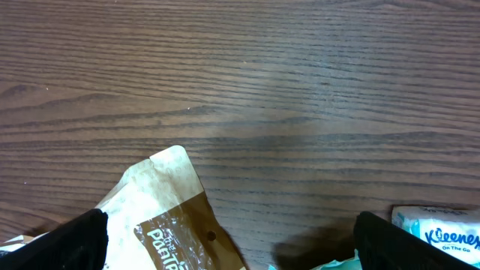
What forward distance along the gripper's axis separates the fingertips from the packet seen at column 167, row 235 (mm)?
The packet seen at column 167, row 235: 63mm.
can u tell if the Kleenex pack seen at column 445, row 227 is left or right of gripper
Right for the Kleenex pack seen at column 445, row 227.
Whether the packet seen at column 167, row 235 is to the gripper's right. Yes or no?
No
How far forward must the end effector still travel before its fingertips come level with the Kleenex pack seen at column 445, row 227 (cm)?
3.6cm in the pointing direction.
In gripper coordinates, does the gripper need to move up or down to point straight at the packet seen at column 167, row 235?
Move the gripper down.
